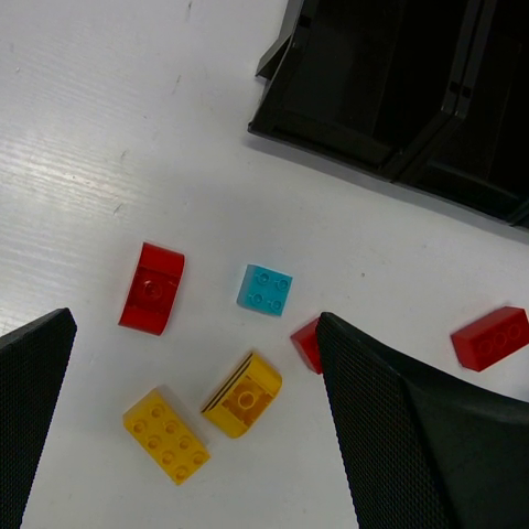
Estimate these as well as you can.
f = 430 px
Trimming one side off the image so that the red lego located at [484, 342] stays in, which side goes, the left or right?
left
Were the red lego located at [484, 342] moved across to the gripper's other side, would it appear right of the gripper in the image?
no
